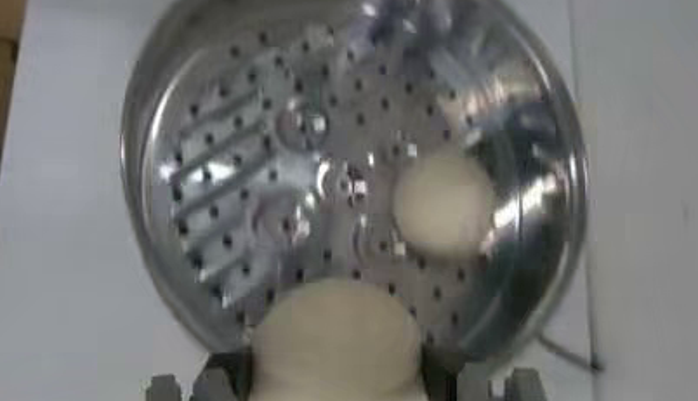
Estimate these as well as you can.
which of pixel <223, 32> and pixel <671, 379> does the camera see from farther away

The farther one is pixel <671, 379>.

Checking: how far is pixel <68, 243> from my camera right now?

It's about 0.497 m away.

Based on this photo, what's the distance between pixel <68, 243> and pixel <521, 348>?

It comes to 0.390 m.

